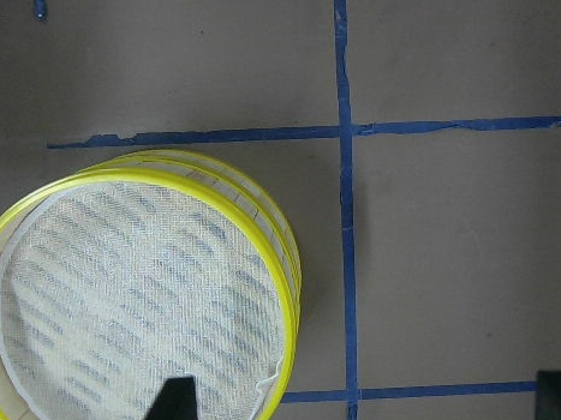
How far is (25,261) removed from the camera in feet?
1.316

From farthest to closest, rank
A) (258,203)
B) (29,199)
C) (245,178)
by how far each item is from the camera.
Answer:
(245,178)
(258,203)
(29,199)

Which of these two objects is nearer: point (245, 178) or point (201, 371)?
point (201, 371)

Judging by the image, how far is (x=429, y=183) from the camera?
0.466 m

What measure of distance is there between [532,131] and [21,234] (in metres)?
0.400

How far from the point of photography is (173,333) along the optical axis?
41.0 cm

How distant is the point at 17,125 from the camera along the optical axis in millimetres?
475

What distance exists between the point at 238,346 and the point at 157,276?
75 millimetres

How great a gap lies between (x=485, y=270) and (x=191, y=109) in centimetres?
28.7

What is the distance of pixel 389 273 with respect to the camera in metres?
0.483

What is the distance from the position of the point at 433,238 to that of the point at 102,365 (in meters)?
0.279

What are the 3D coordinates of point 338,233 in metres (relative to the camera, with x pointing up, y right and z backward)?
(-0.020, 0.050, -0.479)

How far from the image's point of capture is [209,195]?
349mm

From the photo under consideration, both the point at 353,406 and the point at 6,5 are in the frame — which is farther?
the point at 353,406

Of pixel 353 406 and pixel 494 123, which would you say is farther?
pixel 353 406

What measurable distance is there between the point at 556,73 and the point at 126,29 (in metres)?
0.353

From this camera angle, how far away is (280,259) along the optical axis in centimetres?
37.0

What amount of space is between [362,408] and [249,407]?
0.148 meters

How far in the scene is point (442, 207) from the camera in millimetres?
469

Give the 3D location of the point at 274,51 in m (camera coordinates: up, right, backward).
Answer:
(0.130, -0.005, -0.452)

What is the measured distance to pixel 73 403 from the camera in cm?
41.9

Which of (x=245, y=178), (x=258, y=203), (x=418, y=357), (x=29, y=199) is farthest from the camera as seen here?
(x=418, y=357)

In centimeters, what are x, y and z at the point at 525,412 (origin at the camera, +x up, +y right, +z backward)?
(-18.5, 22.3, -50.2)
